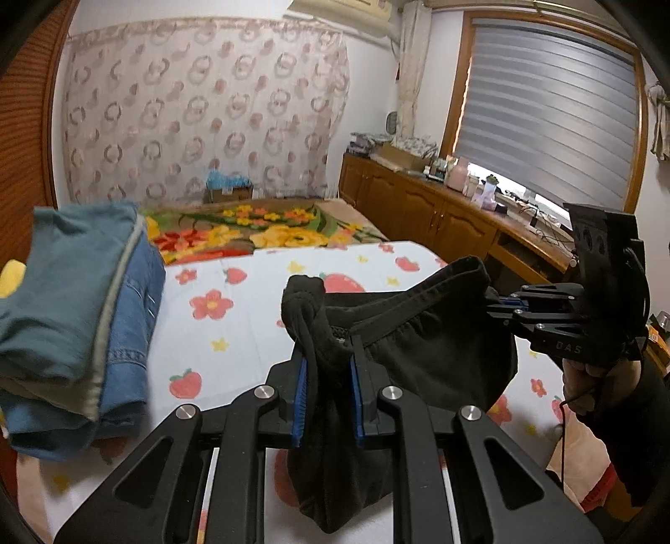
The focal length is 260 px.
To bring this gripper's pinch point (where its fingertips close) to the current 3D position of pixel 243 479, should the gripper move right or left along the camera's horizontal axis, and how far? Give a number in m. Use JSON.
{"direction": "left", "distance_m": 0.019}

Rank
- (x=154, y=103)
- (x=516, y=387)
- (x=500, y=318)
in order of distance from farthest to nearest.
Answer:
1. (x=154, y=103)
2. (x=516, y=387)
3. (x=500, y=318)

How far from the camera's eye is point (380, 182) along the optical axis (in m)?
1.76

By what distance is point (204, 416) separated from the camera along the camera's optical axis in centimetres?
6.7

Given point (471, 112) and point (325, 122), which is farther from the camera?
point (325, 122)

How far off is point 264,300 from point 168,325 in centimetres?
12.5

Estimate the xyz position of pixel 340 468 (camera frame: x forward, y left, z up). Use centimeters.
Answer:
(11.3, -0.6, -10.2)

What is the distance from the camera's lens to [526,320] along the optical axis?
144 millimetres

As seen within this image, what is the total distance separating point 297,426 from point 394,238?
1.74 meters

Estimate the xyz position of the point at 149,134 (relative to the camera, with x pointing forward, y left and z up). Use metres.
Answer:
(1.229, 1.232, 1.004)

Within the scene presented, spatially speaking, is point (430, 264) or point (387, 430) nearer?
point (387, 430)

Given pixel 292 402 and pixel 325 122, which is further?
pixel 325 122

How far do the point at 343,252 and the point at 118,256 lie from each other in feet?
1.16

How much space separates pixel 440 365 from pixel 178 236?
3.482 feet

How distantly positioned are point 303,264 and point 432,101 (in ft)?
7.06

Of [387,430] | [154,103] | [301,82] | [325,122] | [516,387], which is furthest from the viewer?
[325,122]

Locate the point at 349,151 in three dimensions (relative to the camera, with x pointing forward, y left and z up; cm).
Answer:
(203.0, -17.7, 112.2)

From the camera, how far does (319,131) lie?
183.4 cm

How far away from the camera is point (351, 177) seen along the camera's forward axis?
2.05 m

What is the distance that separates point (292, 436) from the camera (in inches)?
2.55

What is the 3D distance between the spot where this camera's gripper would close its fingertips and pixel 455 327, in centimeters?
10.8

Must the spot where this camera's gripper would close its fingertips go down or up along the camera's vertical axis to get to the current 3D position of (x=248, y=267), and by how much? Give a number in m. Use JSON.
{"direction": "up", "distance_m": 0.055}

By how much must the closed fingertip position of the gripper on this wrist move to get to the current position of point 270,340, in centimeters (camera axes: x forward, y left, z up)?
(13.9, 6.3, -2.9)

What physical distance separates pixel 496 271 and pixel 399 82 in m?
1.87

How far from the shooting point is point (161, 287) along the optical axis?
271mm

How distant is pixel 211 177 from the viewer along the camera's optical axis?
1.62 m

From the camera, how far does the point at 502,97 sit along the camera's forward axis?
1.13m
